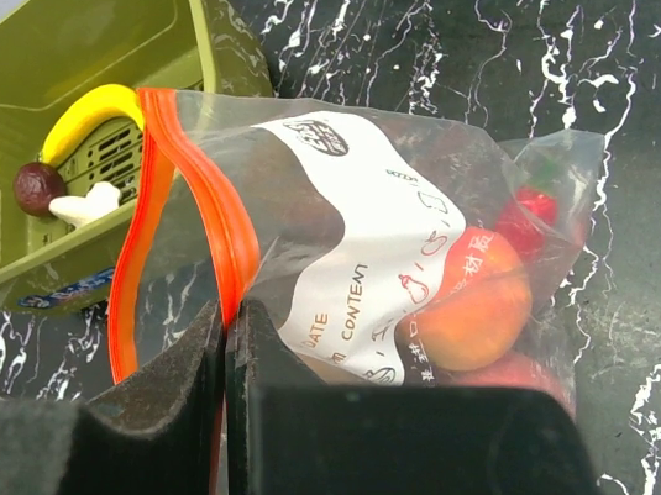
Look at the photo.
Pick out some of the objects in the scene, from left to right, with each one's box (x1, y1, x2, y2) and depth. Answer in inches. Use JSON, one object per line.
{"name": "yellow banana", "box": [40, 84, 145, 167], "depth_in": 23.4}
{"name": "white garlic", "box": [48, 181, 120, 228], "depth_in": 22.4}

